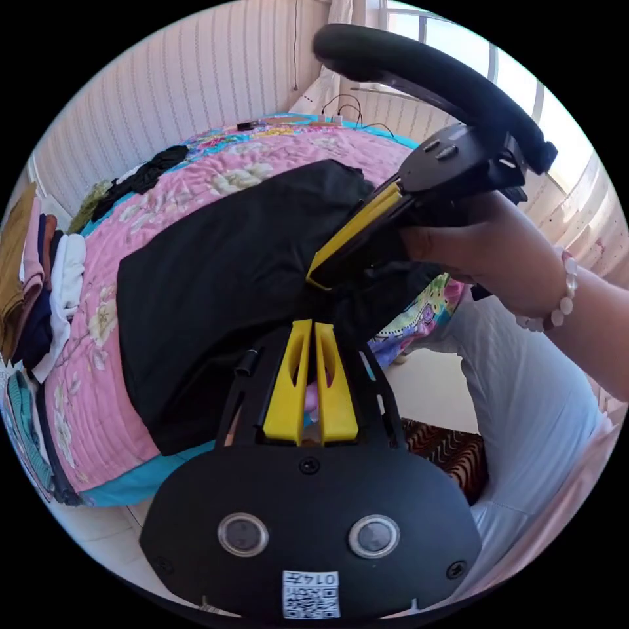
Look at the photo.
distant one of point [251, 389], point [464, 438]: point [464, 438]
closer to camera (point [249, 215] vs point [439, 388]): point [249, 215]
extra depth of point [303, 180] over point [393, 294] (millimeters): 62
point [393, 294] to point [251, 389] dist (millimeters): 224
